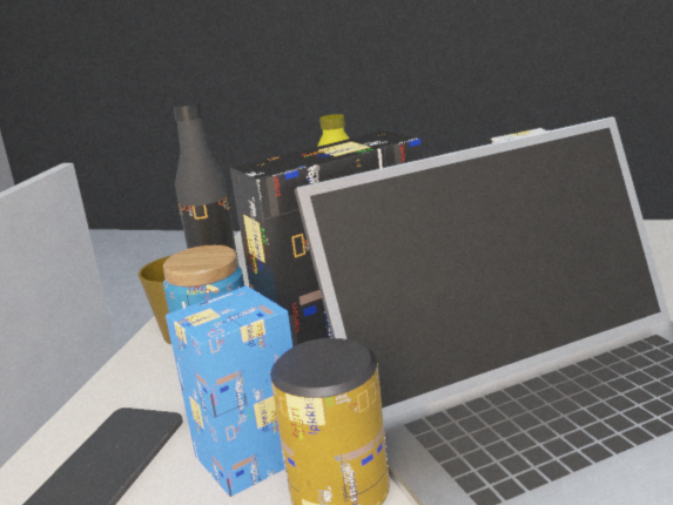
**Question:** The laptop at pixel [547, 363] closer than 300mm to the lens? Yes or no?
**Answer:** No

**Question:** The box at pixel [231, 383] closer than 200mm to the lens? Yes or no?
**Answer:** No

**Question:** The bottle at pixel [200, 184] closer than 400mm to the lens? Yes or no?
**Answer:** No

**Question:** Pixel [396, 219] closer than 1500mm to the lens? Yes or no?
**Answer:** Yes

